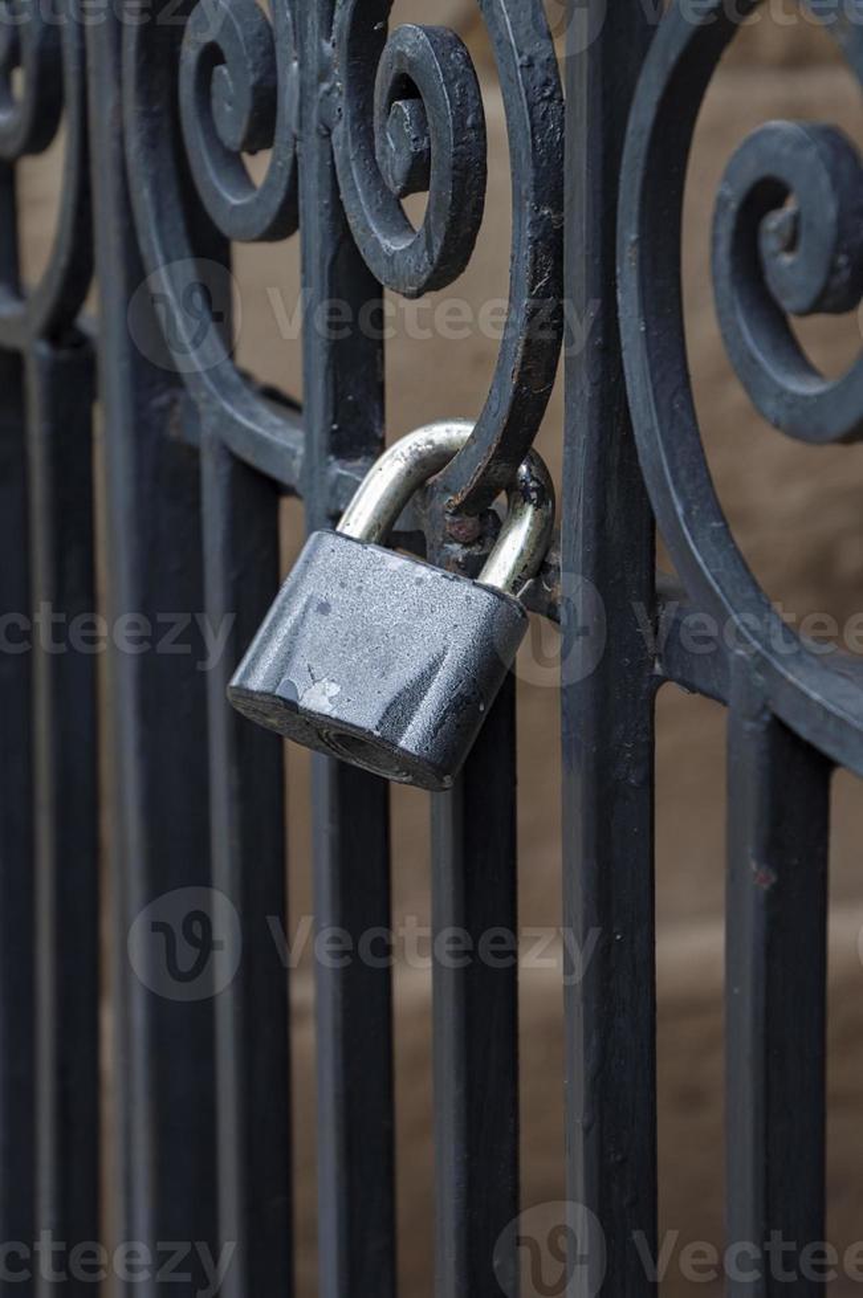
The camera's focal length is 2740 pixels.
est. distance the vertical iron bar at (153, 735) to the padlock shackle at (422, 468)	20.7 centimeters
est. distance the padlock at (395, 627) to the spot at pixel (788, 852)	10.0 centimeters
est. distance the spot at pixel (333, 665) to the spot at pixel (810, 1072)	13.8 centimeters
